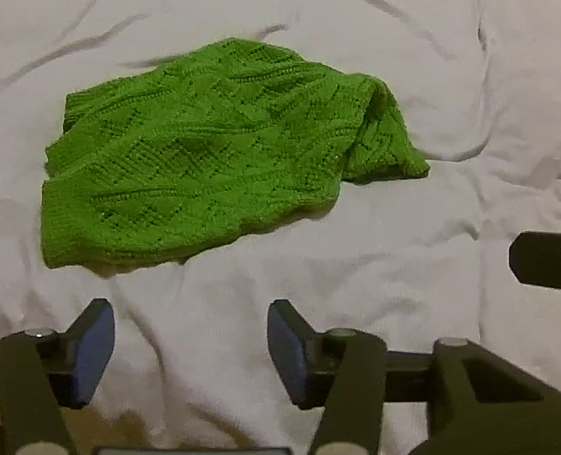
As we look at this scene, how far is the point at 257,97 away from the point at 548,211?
401mm

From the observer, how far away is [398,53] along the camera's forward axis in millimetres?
726

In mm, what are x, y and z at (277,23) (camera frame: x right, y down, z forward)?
(1, -300, 716)

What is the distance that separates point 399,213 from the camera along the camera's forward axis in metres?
0.576

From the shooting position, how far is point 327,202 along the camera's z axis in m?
0.549

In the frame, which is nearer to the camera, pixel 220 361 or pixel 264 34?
pixel 220 361

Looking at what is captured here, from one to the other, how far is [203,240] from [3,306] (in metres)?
0.212

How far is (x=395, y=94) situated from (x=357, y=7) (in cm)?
19.1

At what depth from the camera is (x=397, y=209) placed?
57.9 cm

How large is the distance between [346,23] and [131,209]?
461 mm

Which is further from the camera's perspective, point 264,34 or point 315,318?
point 264,34

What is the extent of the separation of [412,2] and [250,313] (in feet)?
1.982

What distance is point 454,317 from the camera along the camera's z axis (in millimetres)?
512

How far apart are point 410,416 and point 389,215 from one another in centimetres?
22.9

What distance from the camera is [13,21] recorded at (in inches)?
26.38

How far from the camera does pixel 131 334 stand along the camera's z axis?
450 mm

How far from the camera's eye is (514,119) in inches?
26.81

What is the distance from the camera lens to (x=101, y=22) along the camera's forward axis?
26.63 inches

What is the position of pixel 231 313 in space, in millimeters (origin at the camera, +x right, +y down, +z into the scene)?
(-45, 81, 475)

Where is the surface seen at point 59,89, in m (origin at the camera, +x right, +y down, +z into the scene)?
(-0.283, -0.179, 0.603)
